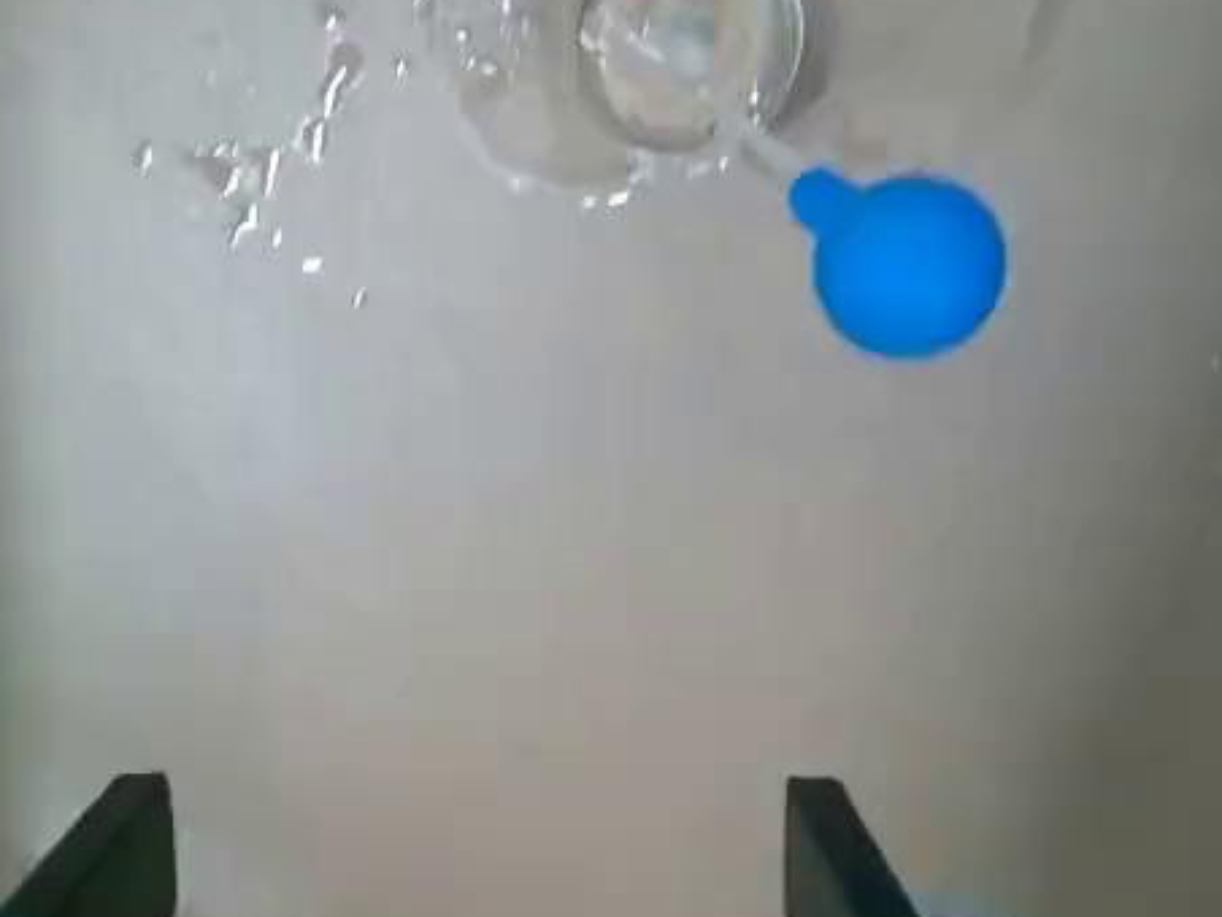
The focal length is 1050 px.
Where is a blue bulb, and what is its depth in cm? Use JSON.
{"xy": [909, 247], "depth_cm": 18.4}
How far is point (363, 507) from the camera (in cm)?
48.1
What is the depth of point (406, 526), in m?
0.48
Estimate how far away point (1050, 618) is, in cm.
39.8
